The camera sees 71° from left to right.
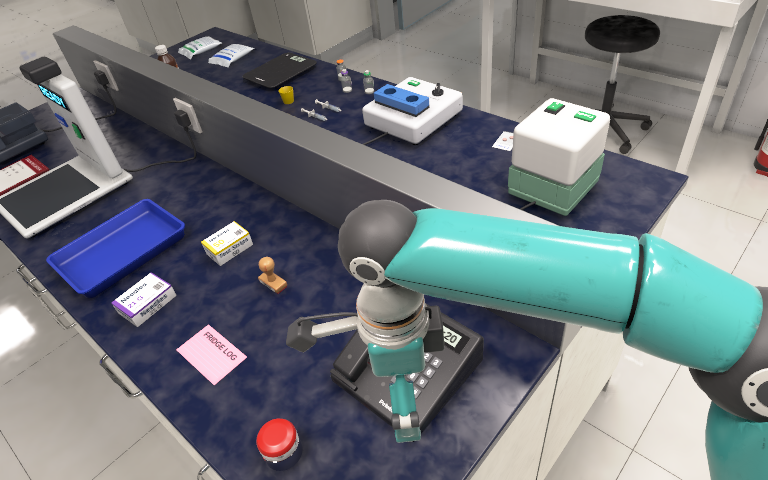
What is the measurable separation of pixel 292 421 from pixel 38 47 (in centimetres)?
518.4

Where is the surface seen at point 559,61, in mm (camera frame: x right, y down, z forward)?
(1043, -1061, 3199)

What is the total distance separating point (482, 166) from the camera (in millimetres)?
1369

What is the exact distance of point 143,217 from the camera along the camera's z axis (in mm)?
1357

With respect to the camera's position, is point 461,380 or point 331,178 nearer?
point 461,380

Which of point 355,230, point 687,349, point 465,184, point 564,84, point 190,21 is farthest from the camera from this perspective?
point 190,21

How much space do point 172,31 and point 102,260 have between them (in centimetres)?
316.4

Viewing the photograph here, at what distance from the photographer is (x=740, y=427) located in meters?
0.37

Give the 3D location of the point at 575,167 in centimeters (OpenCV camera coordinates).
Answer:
(39.2, -14.9, 110.2)

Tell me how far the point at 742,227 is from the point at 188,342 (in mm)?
2278

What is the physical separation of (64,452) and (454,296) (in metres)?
1.96

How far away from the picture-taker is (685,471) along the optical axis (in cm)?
159.0

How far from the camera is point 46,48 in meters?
4.69

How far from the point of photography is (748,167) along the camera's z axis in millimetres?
2558

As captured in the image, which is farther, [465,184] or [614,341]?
[614,341]

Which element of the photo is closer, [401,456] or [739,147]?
[401,456]

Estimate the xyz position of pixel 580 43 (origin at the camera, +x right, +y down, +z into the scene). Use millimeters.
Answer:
(1113, -1113, 3049)

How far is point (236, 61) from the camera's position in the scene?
6.559 feet

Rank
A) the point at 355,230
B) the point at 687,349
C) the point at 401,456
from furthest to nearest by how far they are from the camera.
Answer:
the point at 401,456 → the point at 355,230 → the point at 687,349

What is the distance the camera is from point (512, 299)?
39.0 centimetres

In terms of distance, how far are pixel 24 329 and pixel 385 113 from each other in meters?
1.88

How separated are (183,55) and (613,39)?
1.87m

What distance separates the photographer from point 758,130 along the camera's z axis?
105.92 inches
